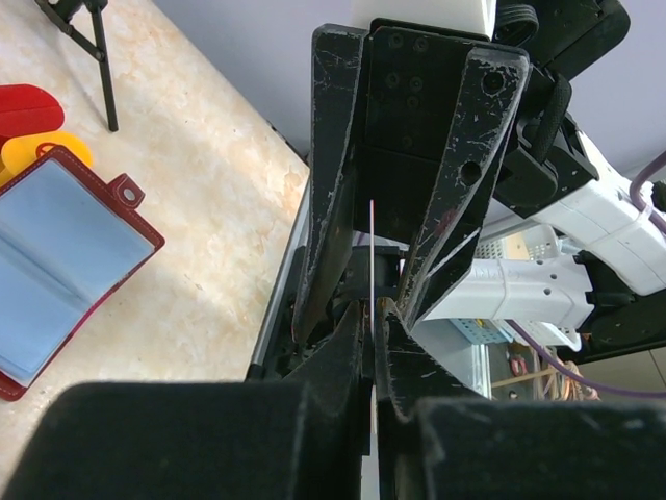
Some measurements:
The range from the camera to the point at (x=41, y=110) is 0.360 metres.
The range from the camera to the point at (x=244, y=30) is 0.613 metres.
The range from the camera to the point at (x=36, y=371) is 0.317 metres.
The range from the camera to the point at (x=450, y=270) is 0.203 metres.
